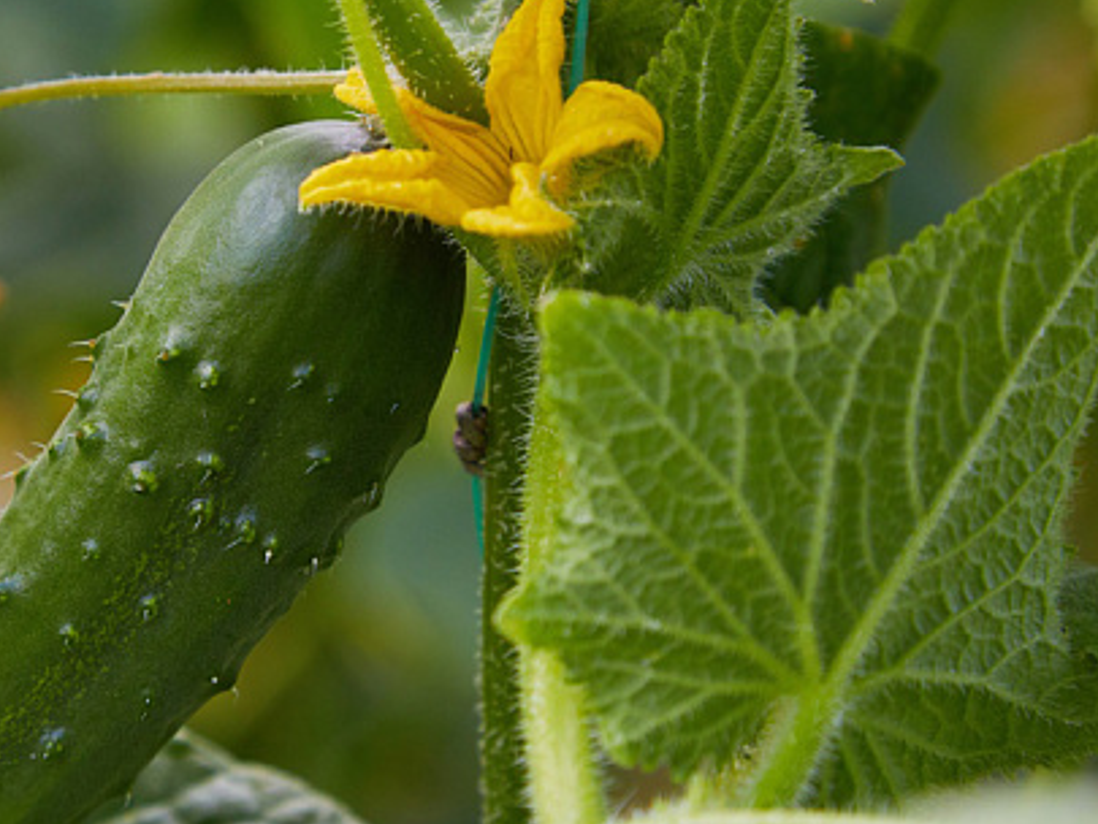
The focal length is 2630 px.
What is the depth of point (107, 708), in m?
0.320
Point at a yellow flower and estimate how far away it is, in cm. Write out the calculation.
Pixel: (502, 150)
Edge pixels: (302, 204), (619, 85)
Apparent size = sqrt((619 - 302)^2 + (204 - 85)^2) = 339 px
Physical size: about 4.0 cm
Distance = focal length * physical size / apparent size = 2630 * 4.0 / 339 = 31.0 cm
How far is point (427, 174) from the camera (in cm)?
30.9
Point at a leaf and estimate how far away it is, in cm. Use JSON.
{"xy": [844, 500], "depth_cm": 28.9}
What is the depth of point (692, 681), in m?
0.294
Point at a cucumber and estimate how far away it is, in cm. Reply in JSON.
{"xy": [153, 529], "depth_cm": 31.6}
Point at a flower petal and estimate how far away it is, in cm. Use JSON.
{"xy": [530, 71], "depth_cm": 31.2}
